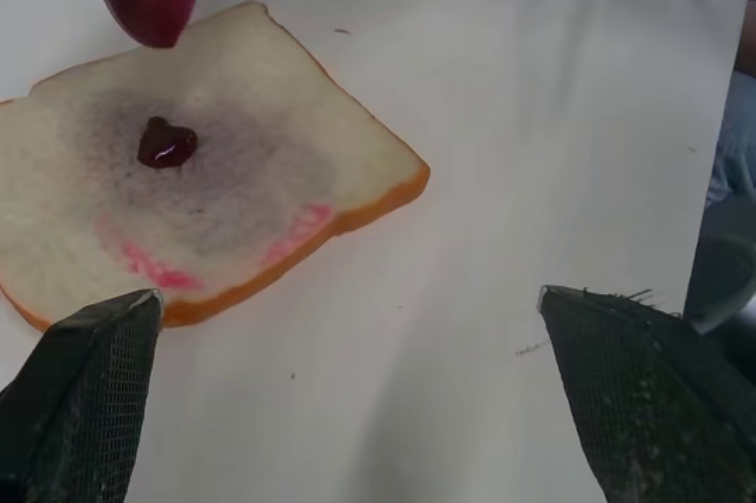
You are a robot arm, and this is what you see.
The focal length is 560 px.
Hooking the dark red-purple jam and towing it rightward across the picture would take it which way, toward the centre or away from the centre?
Answer:
Toward the centre.
To centre the dark red-purple jam in view, should the wrist camera pan right or left?
Answer:
Left.
